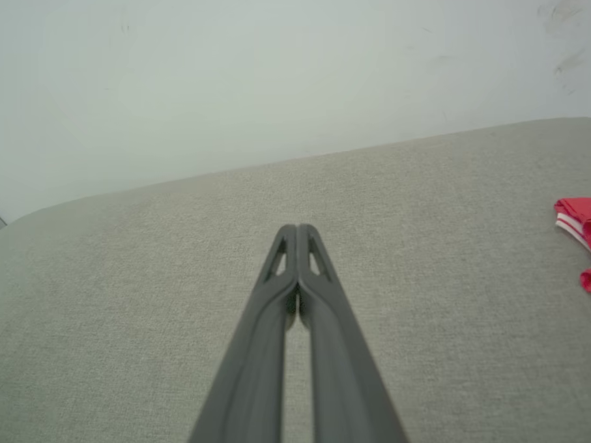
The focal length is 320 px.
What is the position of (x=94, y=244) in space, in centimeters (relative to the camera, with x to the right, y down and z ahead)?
(-27.8, 3.2, 43.9)

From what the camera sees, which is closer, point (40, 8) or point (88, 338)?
point (88, 338)

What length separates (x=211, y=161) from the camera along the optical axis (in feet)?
2.379

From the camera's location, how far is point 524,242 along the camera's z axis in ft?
0.881

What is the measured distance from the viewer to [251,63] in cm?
59.3

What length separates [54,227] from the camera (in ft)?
1.770

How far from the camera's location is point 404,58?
21.87 inches

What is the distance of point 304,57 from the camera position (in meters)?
0.575

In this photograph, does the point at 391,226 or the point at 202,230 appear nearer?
the point at 391,226

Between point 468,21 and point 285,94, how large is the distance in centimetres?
33.1

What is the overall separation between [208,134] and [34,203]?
1.989ft

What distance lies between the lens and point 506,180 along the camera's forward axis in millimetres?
338

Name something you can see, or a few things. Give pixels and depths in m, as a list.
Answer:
- white wall (204, 82): 0.625 m

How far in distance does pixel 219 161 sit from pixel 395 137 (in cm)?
38.5

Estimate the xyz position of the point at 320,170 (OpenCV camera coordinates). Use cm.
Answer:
(3.5, -7.3, 45.8)

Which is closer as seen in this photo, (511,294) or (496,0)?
(511,294)

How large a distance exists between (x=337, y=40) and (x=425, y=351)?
0.524m

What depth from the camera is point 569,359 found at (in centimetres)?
19.7
